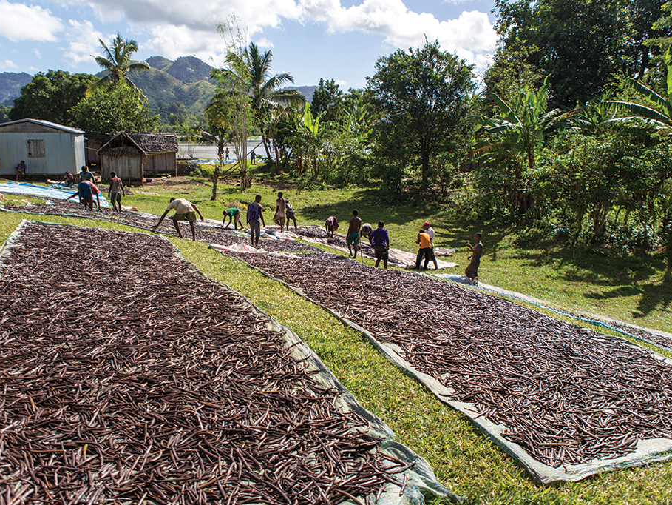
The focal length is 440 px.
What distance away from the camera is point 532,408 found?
17.3ft

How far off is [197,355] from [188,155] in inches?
2063

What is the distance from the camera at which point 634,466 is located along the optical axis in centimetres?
456

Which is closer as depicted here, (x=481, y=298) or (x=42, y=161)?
(x=481, y=298)

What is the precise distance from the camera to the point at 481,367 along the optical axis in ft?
20.0

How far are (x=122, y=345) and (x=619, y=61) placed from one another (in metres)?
43.4

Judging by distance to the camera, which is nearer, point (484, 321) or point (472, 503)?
point (472, 503)

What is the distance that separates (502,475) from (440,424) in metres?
0.83

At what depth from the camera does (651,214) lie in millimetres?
17424

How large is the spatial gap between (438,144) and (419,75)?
4.57 metres

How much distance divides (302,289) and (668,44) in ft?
102

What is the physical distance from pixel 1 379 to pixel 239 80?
34.6 metres

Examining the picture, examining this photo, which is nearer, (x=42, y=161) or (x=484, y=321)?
(x=484, y=321)

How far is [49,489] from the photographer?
11.4 feet

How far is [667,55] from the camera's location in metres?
17.7

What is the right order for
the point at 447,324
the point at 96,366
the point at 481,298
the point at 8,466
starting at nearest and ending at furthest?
the point at 8,466, the point at 96,366, the point at 447,324, the point at 481,298

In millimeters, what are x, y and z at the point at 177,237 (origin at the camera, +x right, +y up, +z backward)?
(-4846, 464, -13412)

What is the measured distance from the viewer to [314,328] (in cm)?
703

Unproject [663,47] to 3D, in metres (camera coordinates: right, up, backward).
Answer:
(23.33, 14.56, -30.97)

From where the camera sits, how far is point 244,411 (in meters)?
4.63

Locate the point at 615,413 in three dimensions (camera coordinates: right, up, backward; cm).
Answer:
(340, -195, -529)

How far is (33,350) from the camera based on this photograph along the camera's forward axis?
207 inches

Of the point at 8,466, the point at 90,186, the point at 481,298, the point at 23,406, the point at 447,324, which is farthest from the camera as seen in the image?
the point at 90,186
